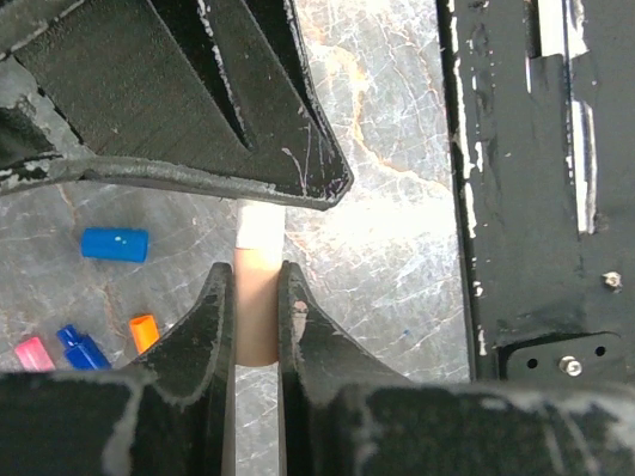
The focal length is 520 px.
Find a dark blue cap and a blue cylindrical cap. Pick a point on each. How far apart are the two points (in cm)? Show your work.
Dark blue cap: pixel (84, 354), depth: about 26.4 cm
Blue cylindrical cap: pixel (108, 243), depth: about 25.4 cm
Offset across the image: about 6.0 cm
Depth offset = 26.4 - 25.4 = 1.0 cm
Straight-line distance = sqrt(offset across the image^2 + depth offset^2) = sqrt(6.0^2 + 1.0^2) = 6.1 cm
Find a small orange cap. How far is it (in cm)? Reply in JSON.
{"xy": [144, 328], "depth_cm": 26.7}
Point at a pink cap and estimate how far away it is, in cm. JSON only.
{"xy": [31, 351], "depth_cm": 26.5}
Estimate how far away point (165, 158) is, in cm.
10.1
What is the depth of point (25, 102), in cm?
7.5
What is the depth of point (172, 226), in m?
0.269
